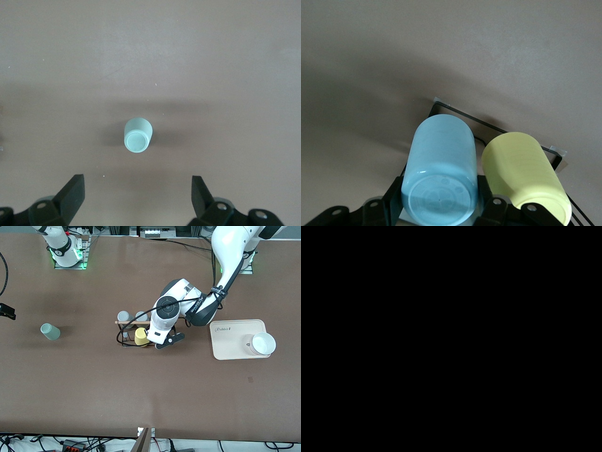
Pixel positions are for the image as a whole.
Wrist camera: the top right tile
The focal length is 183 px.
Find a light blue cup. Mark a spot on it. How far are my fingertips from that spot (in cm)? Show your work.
Where the fingertips would meet: pixel (441, 183), depth ≈ 16.4 cm
Light blue cup: pixel (441, 171), depth ≈ 12.5 cm
Forward = object depth - fingertip depth = 12.5 - 16.4 = -3.9 cm
Right of the fingertips ≈ 0.2 cm
Down from the fingertips ≈ -2.4 cm
Straight-line distance = sqrt(forward^2 + right^2 + down^2) = sqrt((-3.9)^2 + 0.2^2 + (-2.4)^2) = 4.6 cm
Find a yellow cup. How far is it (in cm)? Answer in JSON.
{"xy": [521, 172], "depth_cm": 16.6}
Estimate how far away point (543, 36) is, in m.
0.257
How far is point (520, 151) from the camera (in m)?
0.191
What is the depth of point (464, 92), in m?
0.281
